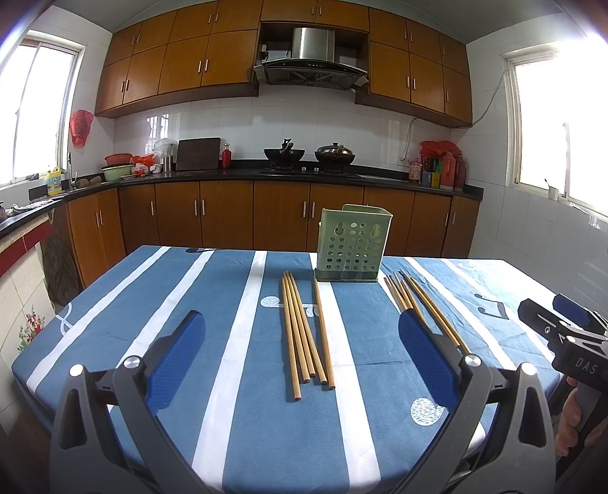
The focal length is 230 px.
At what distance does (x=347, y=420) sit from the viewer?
178 mm

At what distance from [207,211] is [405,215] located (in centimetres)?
142.5

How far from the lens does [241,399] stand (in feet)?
0.637

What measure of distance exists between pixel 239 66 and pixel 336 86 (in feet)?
2.835

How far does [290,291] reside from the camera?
1.316 ft

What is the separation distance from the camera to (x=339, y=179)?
1499 mm

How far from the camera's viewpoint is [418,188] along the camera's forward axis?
154.9 centimetres

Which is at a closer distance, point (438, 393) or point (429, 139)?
point (438, 393)

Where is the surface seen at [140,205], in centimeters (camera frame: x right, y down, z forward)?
(-122.8, -32.4, 143.0)

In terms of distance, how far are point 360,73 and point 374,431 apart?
1922 millimetres

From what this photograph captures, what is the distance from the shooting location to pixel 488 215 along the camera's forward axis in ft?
5.013

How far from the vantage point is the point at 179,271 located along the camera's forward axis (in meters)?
0.434

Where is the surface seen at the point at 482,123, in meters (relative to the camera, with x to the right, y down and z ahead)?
(1.633, -1.136, 1.423)

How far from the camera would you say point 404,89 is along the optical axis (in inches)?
57.12

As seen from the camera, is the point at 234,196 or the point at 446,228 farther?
the point at 446,228

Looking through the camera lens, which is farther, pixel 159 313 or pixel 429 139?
pixel 429 139

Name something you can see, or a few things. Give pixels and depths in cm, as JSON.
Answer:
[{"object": "tablecloth", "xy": [190, 304], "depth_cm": 33.7}, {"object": "green perforated utensil holder", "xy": [352, 245], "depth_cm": 42.8}]

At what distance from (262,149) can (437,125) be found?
1.810 metres
